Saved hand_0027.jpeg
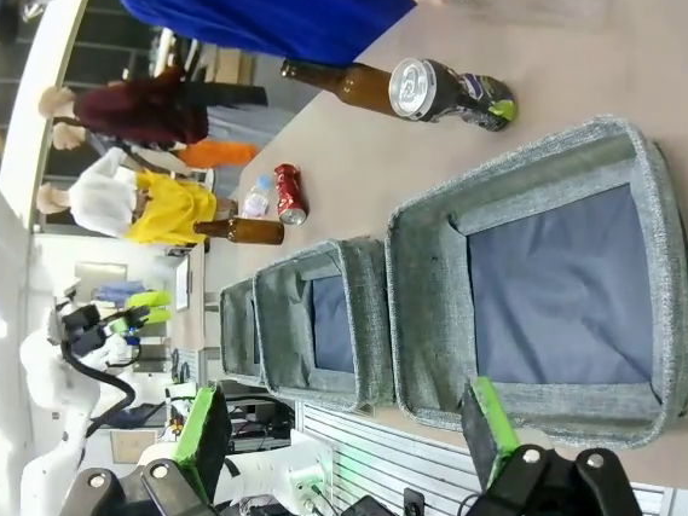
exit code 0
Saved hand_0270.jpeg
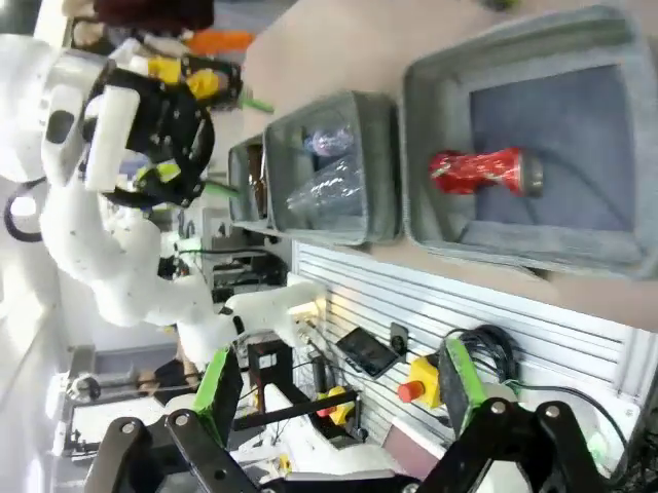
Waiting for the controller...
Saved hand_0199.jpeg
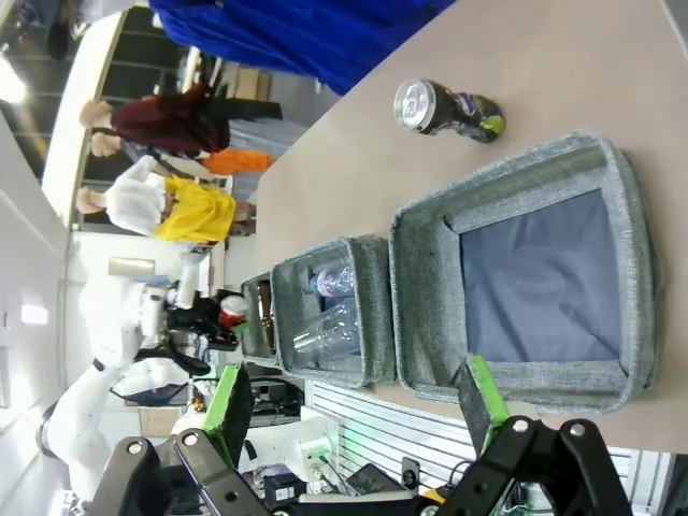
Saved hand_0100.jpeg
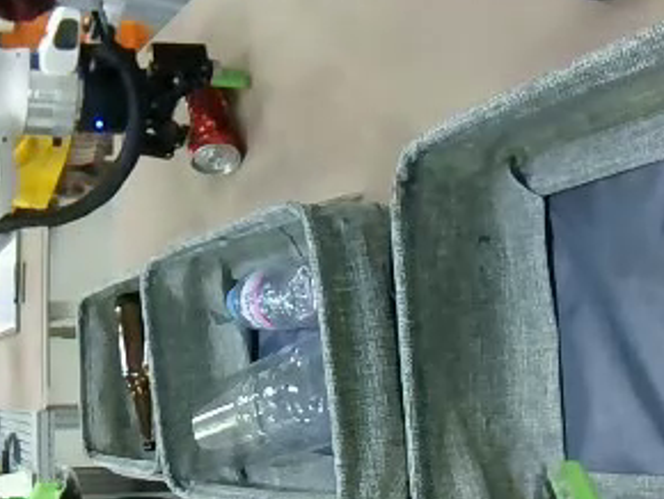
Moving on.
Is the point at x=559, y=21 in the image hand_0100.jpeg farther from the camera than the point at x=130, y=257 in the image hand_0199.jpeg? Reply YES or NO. NO
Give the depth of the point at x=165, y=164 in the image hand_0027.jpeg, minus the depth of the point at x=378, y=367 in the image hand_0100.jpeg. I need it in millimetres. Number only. 1961
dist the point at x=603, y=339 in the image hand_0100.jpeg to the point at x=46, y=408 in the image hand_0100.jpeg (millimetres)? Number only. 2332
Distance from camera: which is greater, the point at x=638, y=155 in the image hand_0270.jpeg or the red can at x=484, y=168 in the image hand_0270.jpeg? red can at x=484, y=168 in the image hand_0270.jpeg
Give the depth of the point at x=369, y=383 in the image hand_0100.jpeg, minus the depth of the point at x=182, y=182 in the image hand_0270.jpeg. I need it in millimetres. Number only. 178
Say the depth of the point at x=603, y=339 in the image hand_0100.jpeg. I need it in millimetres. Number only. 431
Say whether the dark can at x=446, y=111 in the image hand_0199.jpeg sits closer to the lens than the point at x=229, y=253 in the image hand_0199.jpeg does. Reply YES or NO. YES
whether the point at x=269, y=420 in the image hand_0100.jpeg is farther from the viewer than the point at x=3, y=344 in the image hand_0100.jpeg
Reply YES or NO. NO
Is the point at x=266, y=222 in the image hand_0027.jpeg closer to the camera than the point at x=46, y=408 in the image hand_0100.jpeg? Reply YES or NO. YES
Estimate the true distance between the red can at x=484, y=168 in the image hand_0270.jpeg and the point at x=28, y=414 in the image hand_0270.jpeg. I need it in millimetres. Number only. 3875
